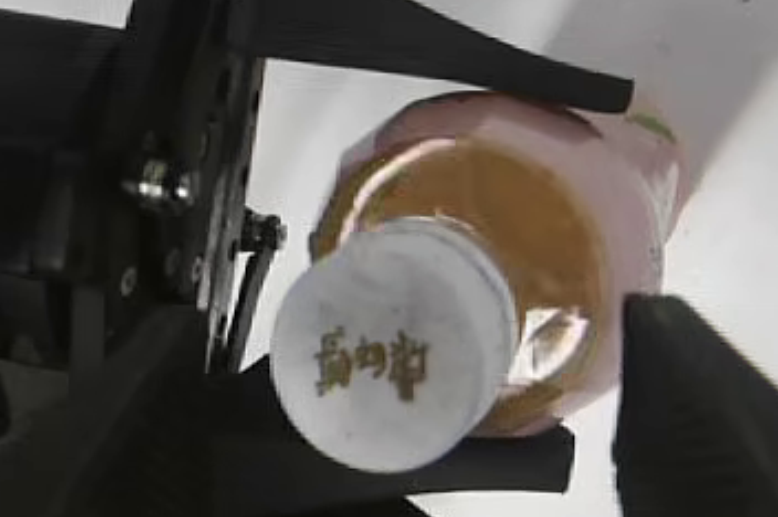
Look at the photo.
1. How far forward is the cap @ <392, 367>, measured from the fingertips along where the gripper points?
approx. 0.5 in
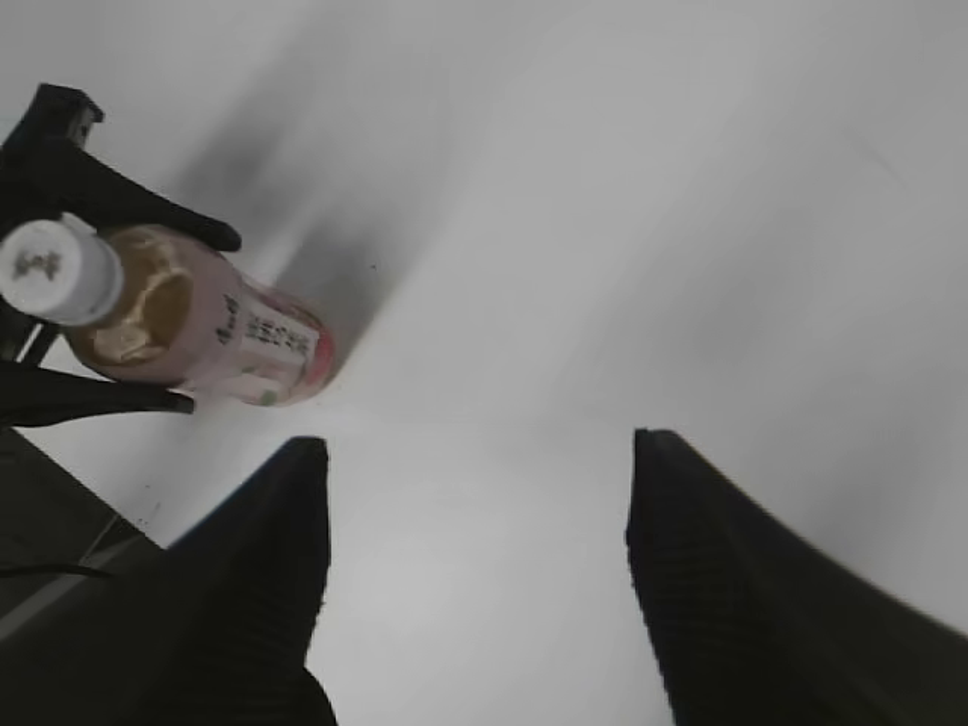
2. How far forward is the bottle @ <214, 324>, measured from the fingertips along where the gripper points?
approx. 6.4 in
